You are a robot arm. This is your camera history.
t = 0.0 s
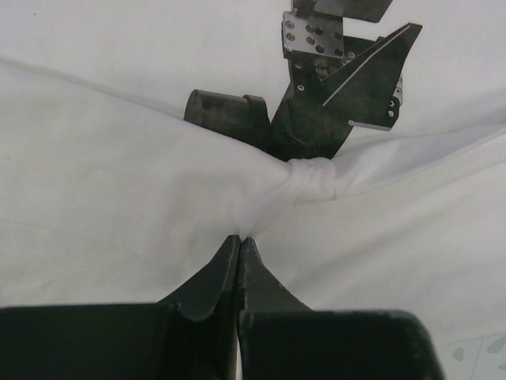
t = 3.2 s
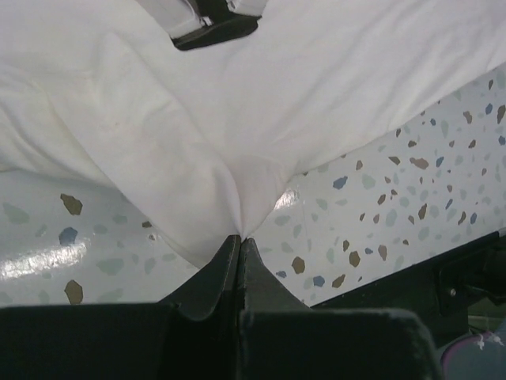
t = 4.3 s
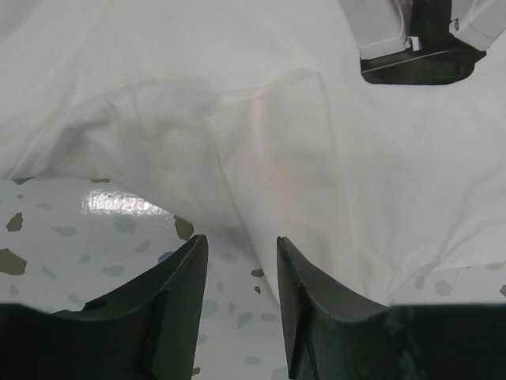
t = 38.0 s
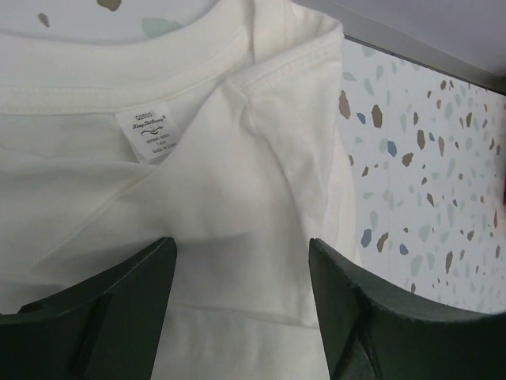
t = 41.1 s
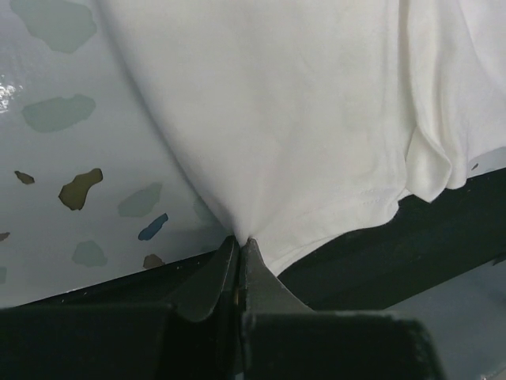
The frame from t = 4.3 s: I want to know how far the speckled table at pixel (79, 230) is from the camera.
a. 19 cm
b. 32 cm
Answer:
a
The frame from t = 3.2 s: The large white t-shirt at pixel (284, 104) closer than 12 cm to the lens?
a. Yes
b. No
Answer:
b
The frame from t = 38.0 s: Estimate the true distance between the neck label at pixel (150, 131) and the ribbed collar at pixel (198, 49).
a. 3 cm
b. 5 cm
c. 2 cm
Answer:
b
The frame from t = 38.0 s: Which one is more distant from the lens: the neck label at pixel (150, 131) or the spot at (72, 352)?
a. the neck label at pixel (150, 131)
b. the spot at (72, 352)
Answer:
a
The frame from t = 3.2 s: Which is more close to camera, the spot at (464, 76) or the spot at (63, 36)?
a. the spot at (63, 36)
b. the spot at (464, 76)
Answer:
a
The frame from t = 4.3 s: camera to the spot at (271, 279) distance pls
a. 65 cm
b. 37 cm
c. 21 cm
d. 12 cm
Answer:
c
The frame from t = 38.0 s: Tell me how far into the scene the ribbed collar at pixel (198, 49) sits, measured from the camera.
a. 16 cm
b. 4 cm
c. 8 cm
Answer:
a
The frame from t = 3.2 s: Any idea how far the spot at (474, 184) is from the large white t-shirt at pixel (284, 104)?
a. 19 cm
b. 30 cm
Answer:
b
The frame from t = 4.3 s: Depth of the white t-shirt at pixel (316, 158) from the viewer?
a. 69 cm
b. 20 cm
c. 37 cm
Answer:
b
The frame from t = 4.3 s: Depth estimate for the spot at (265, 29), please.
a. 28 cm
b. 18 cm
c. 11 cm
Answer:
b
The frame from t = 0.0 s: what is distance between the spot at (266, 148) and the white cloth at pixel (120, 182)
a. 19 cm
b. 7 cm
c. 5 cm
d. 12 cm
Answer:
b
